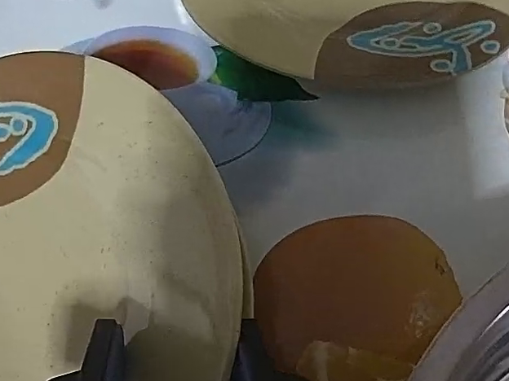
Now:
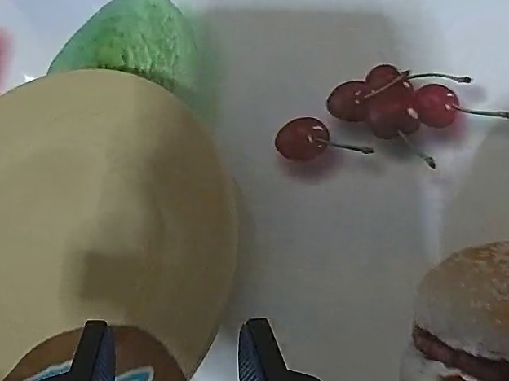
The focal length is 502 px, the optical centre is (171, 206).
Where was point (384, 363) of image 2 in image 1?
[490, 69]
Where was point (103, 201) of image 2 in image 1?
out of view
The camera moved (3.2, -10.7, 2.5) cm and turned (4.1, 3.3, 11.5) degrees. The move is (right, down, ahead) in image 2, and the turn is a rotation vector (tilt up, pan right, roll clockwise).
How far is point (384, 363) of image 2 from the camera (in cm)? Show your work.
In image 1: (490, 69)
Lens distortion: too large to triangulate
Depth ~ 13.5 cm
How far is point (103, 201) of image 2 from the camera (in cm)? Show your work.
In image 1: out of view, so can't triangulate
Depth ~ 17.6 cm
